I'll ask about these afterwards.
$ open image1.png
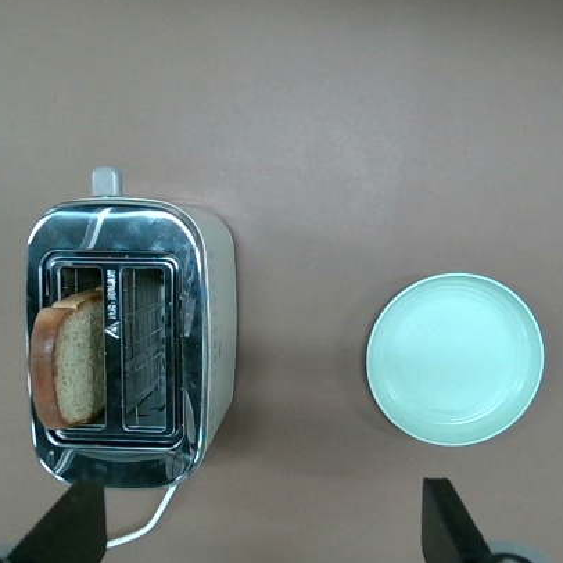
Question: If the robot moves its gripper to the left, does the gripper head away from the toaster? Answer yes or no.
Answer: No

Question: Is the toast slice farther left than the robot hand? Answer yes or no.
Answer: Yes

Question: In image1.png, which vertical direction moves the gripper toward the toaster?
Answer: up

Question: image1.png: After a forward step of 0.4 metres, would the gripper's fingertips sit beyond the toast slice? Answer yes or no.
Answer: Yes

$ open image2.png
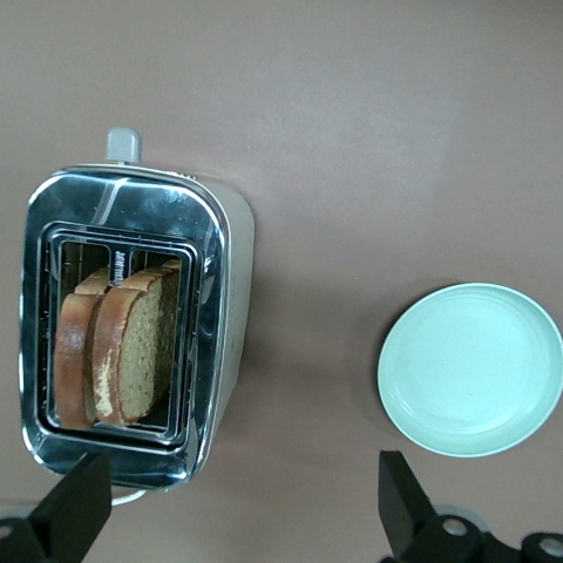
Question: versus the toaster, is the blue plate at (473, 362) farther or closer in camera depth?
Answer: farther

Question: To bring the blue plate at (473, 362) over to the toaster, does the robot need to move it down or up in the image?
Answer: up

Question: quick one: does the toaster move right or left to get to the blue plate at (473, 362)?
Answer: right

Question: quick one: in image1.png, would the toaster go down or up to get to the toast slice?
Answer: down

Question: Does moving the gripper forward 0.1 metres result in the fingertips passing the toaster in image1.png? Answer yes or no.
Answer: No

